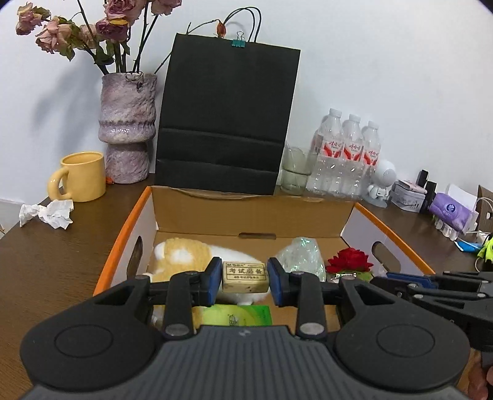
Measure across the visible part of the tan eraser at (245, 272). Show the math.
Real size ≈ 2.0 cm
Edges: (245, 261), (245, 293)
Size in the image = 293 − 261 = 32 px
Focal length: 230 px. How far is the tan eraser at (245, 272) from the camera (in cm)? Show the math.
Distance from the camera = focal length × real size / size in the image = 230 × 2.0 / 32 = 14.4 cm
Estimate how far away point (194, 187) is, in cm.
46.7
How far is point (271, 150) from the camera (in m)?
0.45
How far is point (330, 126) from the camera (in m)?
0.52
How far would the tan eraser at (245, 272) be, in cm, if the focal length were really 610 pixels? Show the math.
Distance from the camera = focal length × real size / size in the image = 610 × 2.0 / 32 = 38.1 cm
